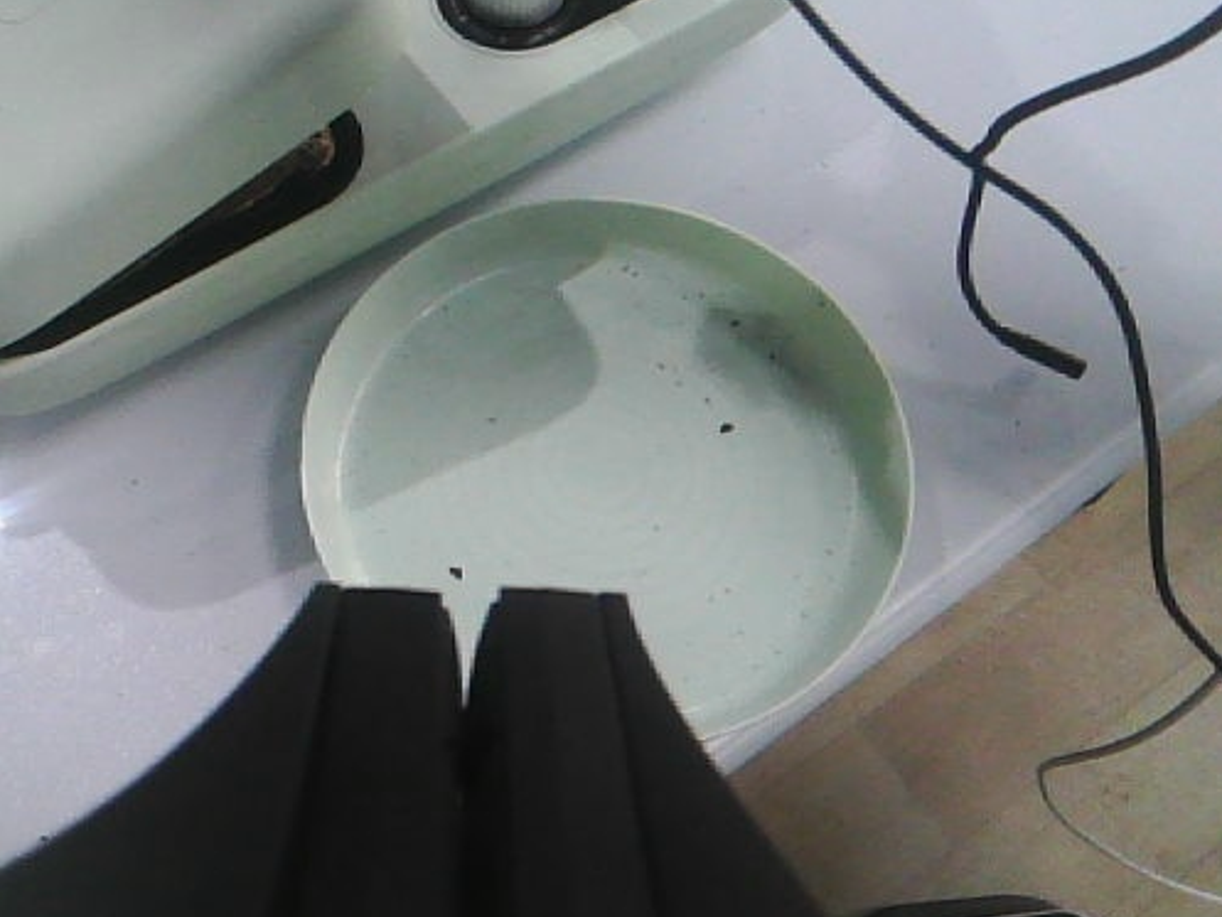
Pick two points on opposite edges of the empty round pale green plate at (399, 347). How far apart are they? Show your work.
Physical size ≈ 18.5 cm
Edge pixels: (333, 335), (903, 557)
Size in the image = sqrt((903 - 333)^2 + (557 - 335)^2) = 612 px
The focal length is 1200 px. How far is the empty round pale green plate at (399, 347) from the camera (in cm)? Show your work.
Distance from the camera = focal length * physical size / size in the image = 1200 * 18.5 / 612 = 36.3 cm
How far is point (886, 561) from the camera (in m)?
0.354
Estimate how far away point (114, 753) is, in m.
0.344
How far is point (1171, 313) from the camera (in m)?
0.414
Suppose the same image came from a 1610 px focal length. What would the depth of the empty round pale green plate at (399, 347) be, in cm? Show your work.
Distance from the camera = focal length * physical size / size in the image = 1610 * 18.5 / 612 = 48.7 cm
